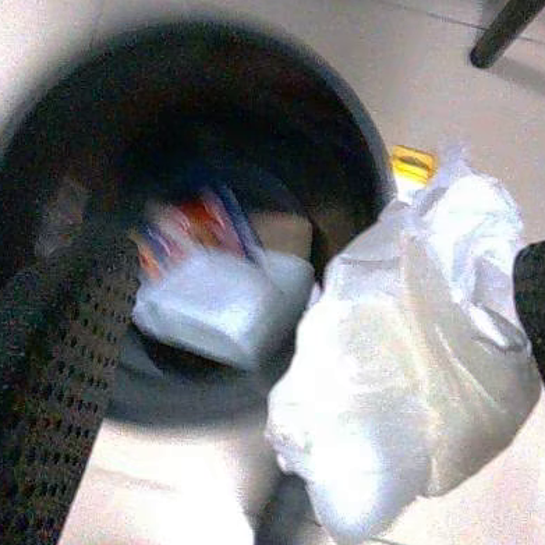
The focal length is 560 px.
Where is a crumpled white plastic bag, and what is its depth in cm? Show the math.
Pixel: (413, 338)
Edges: (327, 270), (503, 449)
Size in pixels = sqrt((503 - 327)**2 + (449 - 270)**2) = 251 px
Physical size ~ 4.8 cm
Depth = focal length * physical size / size in pixels = 560 * 4.8 / 251 = 10.7 cm
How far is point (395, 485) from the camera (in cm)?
10.0
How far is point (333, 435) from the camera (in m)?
0.104
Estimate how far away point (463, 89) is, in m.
0.655
